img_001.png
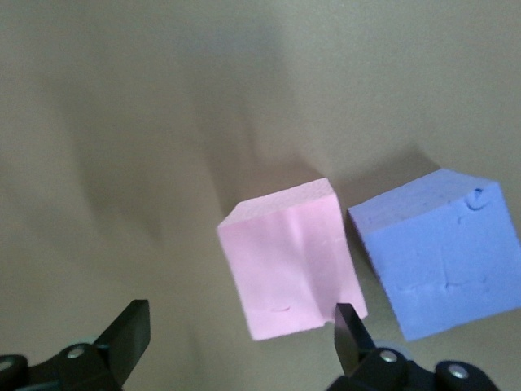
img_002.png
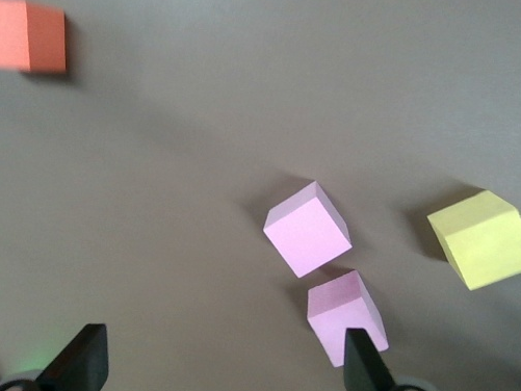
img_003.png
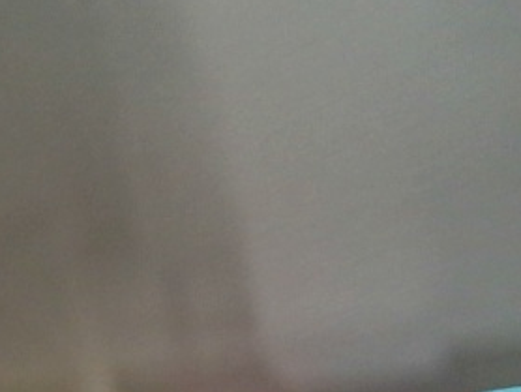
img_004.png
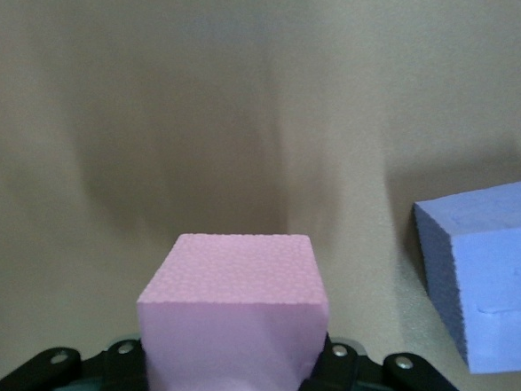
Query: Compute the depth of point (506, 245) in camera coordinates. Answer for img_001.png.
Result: approximately 134 millimetres
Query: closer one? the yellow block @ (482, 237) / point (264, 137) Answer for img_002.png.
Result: the yellow block @ (482, 237)
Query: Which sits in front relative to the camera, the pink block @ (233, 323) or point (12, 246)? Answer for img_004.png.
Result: the pink block @ (233, 323)
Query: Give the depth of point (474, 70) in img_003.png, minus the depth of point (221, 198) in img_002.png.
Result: -162 millimetres
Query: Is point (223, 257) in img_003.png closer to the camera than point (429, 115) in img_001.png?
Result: no
